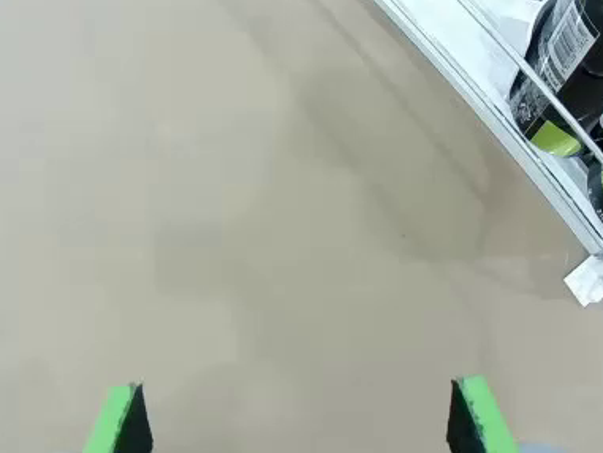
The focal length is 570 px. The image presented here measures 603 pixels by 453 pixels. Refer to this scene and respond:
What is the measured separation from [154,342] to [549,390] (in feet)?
0.62

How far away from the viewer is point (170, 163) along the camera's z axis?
11.04 inches

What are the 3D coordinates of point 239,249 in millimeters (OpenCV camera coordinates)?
(-29, 11, 269)

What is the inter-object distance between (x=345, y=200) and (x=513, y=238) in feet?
0.27

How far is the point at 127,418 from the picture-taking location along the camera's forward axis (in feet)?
0.42

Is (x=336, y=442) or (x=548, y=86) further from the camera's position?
(x=336, y=442)

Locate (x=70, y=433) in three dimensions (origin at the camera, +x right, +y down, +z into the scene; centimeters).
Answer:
(-11.9, 10.6, 26.4)

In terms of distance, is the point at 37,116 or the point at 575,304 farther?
the point at 37,116

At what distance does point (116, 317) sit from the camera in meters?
0.27

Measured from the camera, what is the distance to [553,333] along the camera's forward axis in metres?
0.25

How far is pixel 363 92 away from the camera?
274 millimetres

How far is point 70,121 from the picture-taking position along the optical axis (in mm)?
292

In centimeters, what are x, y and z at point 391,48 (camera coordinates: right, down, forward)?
(4.5, -9.0, 27.6)

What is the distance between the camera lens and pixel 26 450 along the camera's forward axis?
0.27 meters

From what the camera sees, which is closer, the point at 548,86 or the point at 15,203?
the point at 548,86

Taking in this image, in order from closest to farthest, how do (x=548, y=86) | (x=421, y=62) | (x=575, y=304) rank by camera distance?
(x=548, y=86) < (x=575, y=304) < (x=421, y=62)

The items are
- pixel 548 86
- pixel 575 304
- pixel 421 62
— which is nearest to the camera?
pixel 548 86

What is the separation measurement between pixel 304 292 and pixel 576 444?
15.1 centimetres

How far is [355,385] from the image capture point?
25.3 cm

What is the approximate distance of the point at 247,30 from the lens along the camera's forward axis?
28.7 centimetres

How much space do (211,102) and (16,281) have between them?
0.465 ft

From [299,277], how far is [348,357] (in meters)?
0.04
